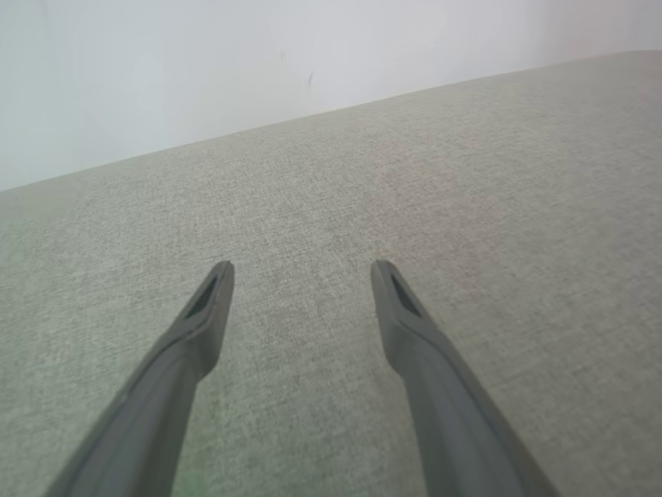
- Depth of the point at (644, 373) from the viewer? (in m) Use a full sentence.
- Measured from the camera, the point at (644, 373) is 0.105 m away.
- Pick the nearer of the point at (46, 329) and the point at (457, 366). Use a full sentence.
- In the comparison between the point at (46, 329) and the point at (457, 366), the closer to the camera is the point at (457, 366).
- Quick check: how far is the point at (644, 373) from the point at (213, 459)? (in m) Use a full sentence.
- The distance from the point at (644, 373) to the point at (213, 459) is 0.130 m.
- How far does the camera sit from the point at (479, 349)? (in m) Use a full sentence.
- The depth of the point at (479, 349) is 0.113 m.
- Is the point at (155, 459) more distant from the camera than 0.03 m?
- yes
- Tell me how far it is between the point at (457, 366) and the point at (479, 349). (in m) Use a full sentence.
- The actual distance between the point at (457, 366) and the point at (479, 349) is close to 0.047 m.
